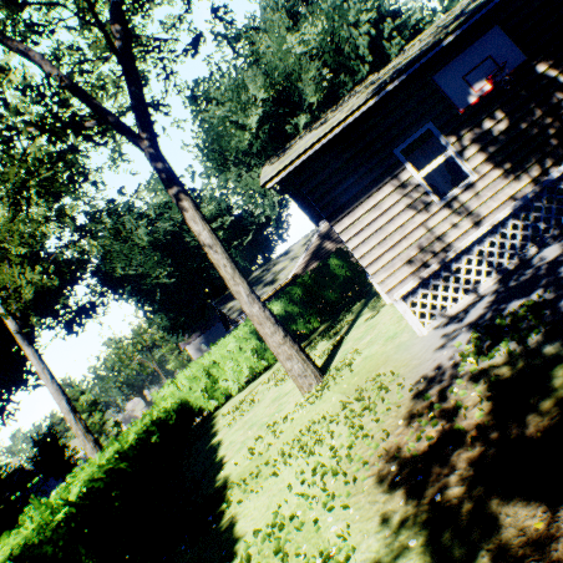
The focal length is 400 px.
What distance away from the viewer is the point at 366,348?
445 inches

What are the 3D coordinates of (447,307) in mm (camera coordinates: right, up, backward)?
(3627, -523, -8560)

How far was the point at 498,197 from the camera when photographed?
26.6 feet

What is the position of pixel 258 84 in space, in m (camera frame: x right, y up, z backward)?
(-1.59, 13.86, -26.68)

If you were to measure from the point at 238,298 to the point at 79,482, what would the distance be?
6.04m

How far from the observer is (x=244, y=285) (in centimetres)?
1193

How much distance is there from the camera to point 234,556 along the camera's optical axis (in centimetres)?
624

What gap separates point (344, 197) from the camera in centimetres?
867

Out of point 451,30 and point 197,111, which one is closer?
point 451,30

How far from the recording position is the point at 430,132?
1555cm

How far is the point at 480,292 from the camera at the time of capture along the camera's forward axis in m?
8.40

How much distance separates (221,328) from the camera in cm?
7155

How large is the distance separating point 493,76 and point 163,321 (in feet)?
194

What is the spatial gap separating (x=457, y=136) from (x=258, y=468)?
8.21 meters

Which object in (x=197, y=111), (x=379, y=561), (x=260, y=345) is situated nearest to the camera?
(x=379, y=561)

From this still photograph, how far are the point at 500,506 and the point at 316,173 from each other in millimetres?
6912

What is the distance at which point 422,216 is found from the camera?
8.41 metres

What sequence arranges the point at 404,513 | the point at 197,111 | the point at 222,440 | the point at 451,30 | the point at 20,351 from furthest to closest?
the point at 20,351 > the point at 197,111 > the point at 222,440 > the point at 451,30 > the point at 404,513

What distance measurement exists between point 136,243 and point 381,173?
144 feet

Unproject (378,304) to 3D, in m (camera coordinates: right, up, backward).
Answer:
(4.00, -0.88, -16.34)

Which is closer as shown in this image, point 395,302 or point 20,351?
point 395,302

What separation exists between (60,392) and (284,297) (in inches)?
498

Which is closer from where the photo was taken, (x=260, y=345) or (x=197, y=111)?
(x=260, y=345)
